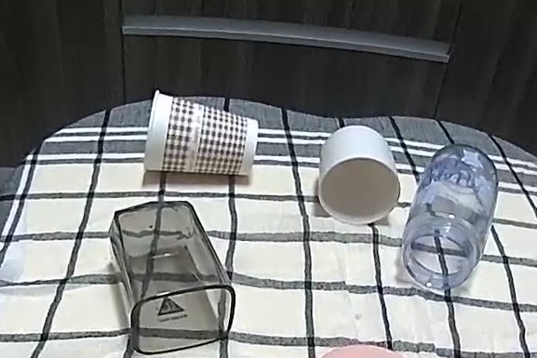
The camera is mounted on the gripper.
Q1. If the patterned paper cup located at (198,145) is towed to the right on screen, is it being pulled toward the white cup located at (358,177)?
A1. yes

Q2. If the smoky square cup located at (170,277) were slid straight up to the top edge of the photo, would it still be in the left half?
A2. yes

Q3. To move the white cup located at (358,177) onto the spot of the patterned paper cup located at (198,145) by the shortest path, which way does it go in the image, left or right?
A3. left

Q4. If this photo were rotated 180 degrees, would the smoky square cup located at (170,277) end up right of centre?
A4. yes

